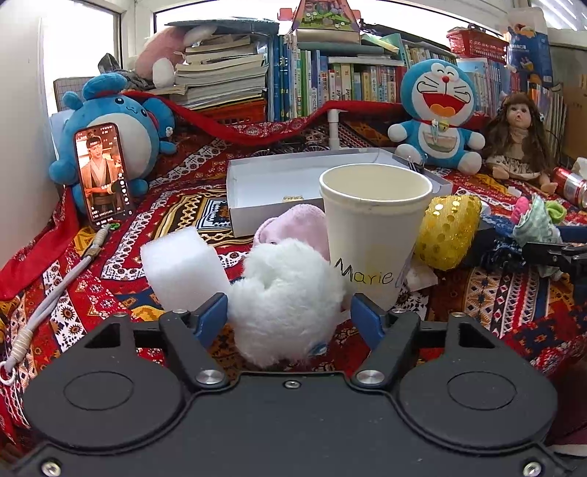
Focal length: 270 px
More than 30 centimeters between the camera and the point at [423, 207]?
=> No
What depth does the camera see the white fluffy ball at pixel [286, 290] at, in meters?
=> 0.161
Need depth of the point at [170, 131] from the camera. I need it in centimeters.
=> 48.6
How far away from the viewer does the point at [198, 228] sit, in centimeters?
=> 31.5
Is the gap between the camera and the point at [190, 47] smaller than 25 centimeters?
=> No
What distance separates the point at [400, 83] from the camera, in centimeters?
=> 58.4
